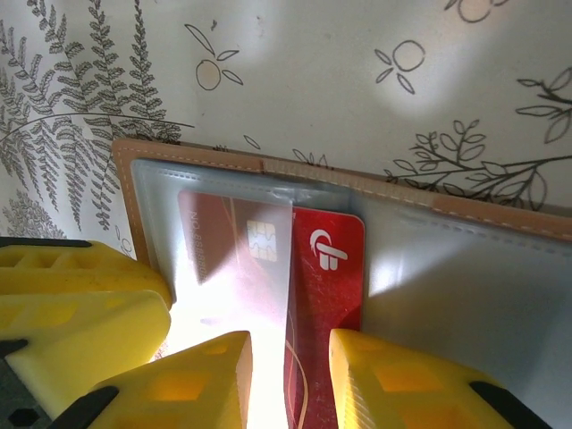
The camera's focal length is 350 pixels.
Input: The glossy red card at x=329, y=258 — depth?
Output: That's 90 mm.
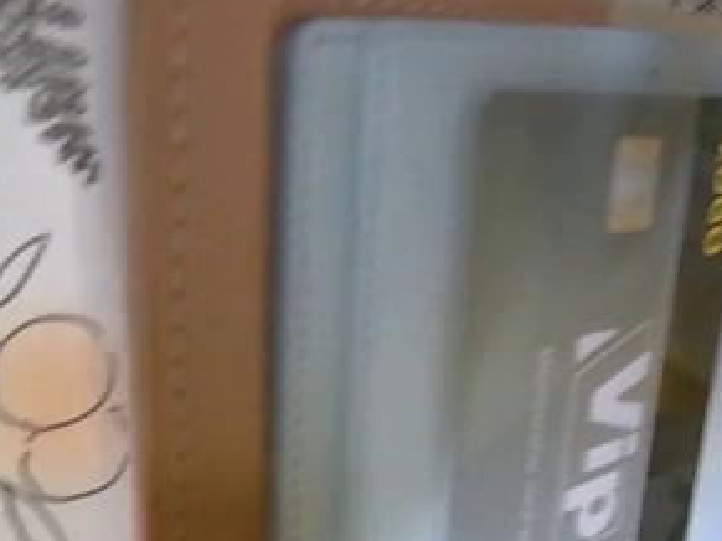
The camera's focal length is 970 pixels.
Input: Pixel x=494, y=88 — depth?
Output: That's 99 mm.
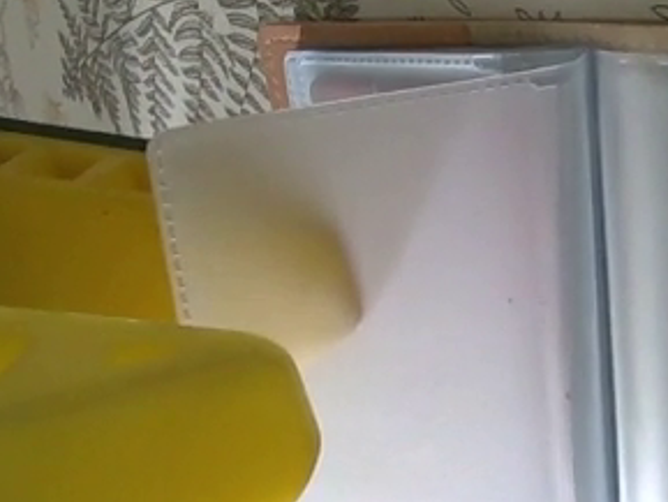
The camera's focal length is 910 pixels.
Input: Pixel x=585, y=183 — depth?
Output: That's 126 mm.
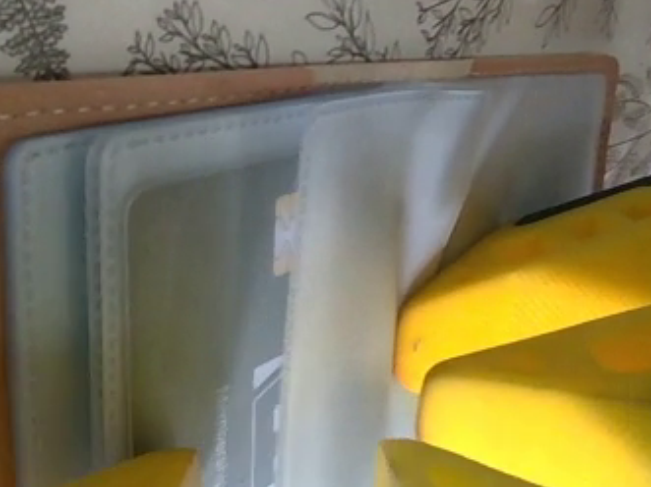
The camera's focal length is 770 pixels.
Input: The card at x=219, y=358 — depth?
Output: That's 106 mm.
